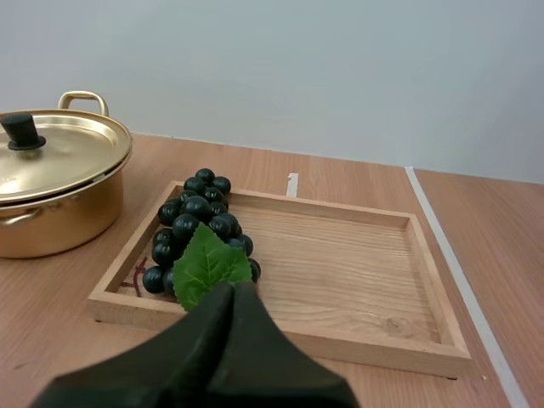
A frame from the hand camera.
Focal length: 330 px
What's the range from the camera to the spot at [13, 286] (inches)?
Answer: ~10.2 inches
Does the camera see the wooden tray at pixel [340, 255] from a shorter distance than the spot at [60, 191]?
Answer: no
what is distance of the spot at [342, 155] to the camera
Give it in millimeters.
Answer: ~482 millimeters
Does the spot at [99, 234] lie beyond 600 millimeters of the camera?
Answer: no
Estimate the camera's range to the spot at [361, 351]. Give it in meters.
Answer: ~0.223 meters
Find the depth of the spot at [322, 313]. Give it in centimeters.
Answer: ~25.4 centimeters
